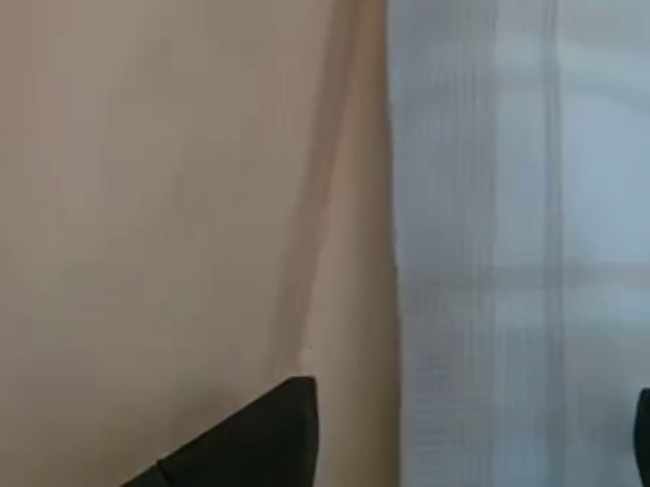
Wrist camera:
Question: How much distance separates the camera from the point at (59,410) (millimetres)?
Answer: 115

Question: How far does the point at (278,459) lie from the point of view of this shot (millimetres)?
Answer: 83

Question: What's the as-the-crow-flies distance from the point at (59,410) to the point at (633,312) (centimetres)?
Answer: 10.7

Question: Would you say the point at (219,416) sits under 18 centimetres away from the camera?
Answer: yes

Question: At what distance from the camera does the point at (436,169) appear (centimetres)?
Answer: 13.9

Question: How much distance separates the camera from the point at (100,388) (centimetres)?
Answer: 11.8

